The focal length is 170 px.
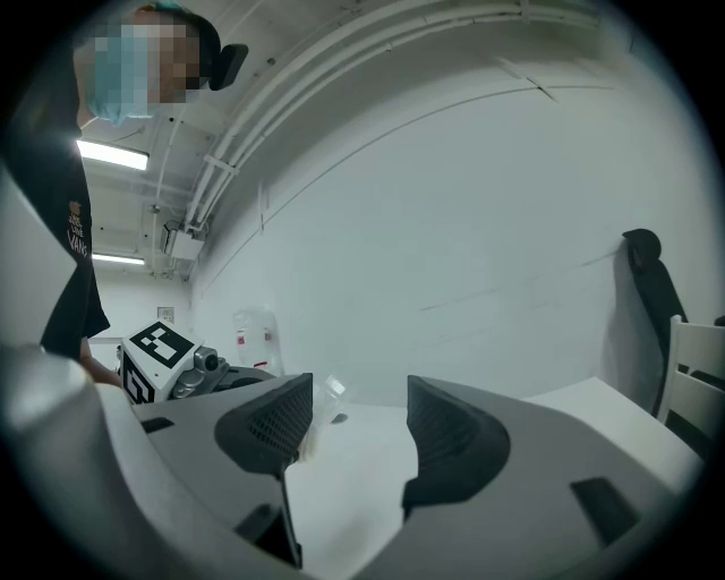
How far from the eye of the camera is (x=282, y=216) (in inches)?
52.37

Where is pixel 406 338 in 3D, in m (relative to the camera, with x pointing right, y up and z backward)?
(0.213, -0.219, -0.758)

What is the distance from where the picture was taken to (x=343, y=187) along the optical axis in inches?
39.69

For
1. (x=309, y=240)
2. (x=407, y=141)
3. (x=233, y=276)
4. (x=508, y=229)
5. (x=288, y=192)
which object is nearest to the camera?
(x=508, y=229)

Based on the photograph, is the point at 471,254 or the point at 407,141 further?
the point at 407,141

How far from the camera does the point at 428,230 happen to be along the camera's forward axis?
28.90 inches

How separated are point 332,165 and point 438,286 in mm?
1105

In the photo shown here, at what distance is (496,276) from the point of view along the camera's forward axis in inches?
22.86

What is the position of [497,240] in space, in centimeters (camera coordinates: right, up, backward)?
(57.0, 20.6, -58.1)

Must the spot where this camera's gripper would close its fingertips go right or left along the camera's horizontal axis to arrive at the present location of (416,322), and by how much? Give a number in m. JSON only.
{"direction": "right", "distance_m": 0.260}

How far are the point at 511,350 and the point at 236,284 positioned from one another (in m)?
2.393

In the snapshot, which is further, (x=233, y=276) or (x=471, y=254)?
(x=233, y=276)

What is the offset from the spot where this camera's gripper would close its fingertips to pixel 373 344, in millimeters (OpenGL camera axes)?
(74, -222, -734)

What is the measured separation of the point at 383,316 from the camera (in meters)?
0.823

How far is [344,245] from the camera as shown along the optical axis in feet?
3.185

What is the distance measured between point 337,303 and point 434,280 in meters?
0.538

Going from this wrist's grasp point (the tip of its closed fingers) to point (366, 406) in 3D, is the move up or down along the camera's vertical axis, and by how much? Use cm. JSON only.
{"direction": "down", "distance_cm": 36.8}

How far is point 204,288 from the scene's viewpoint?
8.438ft

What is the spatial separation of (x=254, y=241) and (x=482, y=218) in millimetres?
1877

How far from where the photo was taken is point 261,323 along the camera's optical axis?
4.039ft

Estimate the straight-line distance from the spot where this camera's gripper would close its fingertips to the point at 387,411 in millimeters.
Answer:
528

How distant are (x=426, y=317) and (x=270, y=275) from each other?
125.8 centimetres

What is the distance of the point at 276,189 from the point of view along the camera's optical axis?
1.433 meters

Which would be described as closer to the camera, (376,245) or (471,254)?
(471,254)

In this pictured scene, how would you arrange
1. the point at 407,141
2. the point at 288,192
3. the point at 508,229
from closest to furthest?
1. the point at 508,229
2. the point at 407,141
3. the point at 288,192

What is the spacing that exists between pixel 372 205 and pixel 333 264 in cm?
40.5

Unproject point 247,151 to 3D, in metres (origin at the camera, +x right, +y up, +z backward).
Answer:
(-1.074, 1.336, -1.189)
